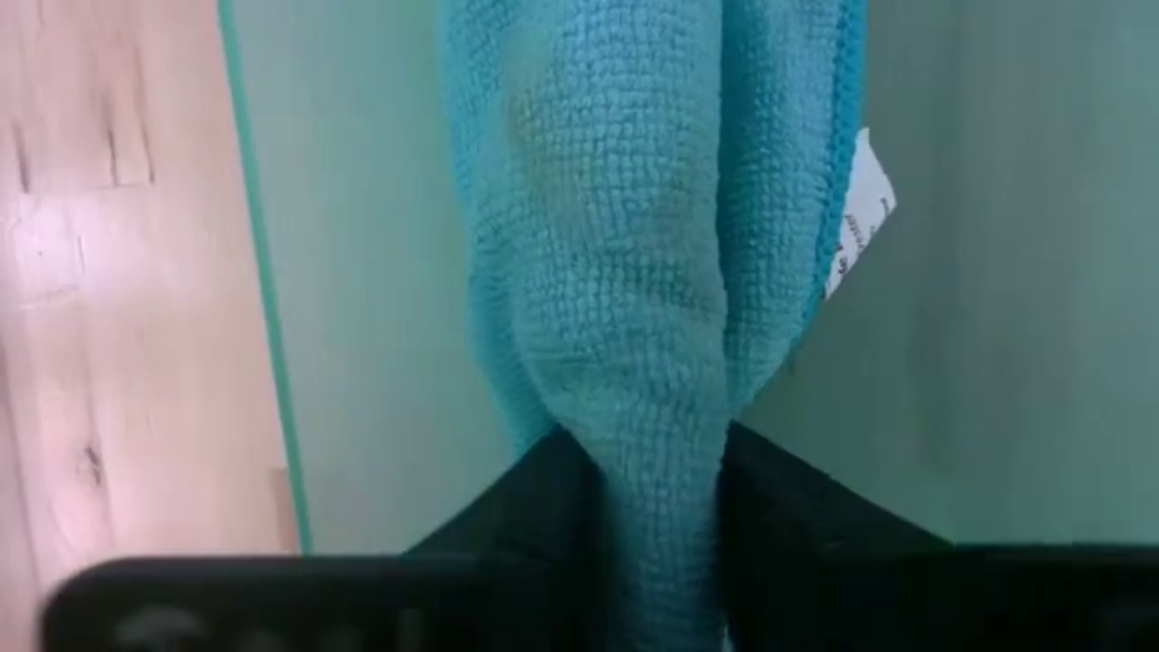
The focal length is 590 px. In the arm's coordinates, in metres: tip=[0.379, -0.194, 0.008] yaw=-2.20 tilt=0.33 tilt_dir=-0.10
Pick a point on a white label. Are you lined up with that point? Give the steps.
White label: pixel (868, 216)
Spot straight below the gripper: (638, 429)
Offset right in the picture ≈ 0.041 m
Offset up in the picture ≈ 0.040 m
Picture right, in the arm's axes = (cos(yaw), sin(yaw)) = (cos(-2.20), sin(-2.20)) = (-0.589, -0.808)
Picture up, in the arm's axes = (-sin(yaw), cos(yaw)) = (0.808, -0.589)
Move = offset right × picture right + offset up × picture up = 0.041 × (-0.589, -0.808) + 0.040 × (0.808, -0.589) = (0.008, -0.057) m
Target = tip + move = (0.379, -0.194) + (0.008, -0.057) = (0.387, -0.251) m
Distance to move = √(0.008² + (-0.057)²) = 0.058 m
Lined up (within 0.02 m)? 0.058 ≥ 0.02, so no
